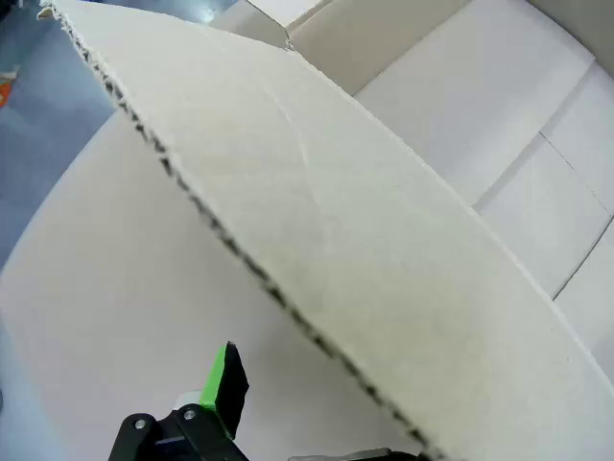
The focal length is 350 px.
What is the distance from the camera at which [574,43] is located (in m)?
0.22

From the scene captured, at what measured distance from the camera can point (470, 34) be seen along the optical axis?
24.3 cm

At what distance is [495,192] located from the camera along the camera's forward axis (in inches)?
9.01

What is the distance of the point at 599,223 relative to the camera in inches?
8.31

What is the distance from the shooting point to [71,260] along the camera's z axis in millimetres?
293

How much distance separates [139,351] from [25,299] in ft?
0.62

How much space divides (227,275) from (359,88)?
7.01 inches

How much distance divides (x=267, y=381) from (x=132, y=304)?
136 mm

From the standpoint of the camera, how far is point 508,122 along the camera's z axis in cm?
23.1

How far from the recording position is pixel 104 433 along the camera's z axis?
0.27 meters

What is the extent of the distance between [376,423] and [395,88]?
0.26 m

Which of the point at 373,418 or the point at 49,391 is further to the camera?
the point at 49,391

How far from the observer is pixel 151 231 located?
0.28 m

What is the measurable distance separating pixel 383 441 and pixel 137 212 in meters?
0.28

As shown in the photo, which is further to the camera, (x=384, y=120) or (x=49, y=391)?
(x=49, y=391)

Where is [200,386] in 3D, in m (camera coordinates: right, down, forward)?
(-0.090, 0.115, 0.257)

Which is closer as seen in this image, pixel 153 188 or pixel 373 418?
pixel 373 418

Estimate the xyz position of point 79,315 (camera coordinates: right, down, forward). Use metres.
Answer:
(-0.231, 0.069, 0.286)

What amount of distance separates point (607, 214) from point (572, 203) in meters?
0.04

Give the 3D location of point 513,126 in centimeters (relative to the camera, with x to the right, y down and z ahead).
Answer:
(15.9, -9.4, 23.0)

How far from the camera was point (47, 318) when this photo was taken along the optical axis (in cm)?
29.5
